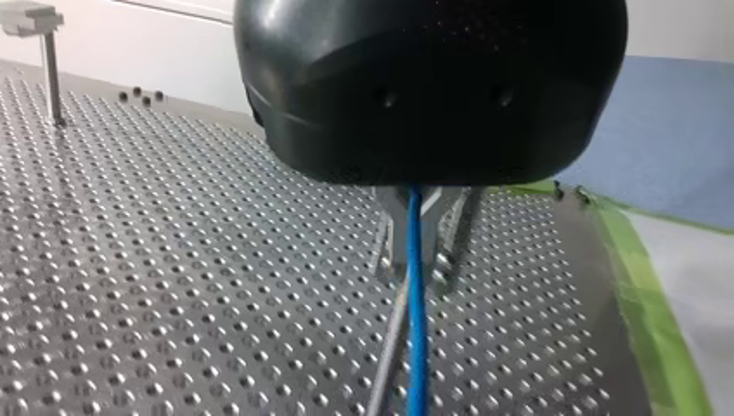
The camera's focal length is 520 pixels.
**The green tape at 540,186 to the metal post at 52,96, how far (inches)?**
20.9 inches.

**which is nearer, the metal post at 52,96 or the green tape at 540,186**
The metal post.

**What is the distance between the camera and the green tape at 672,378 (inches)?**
13.5 inches.

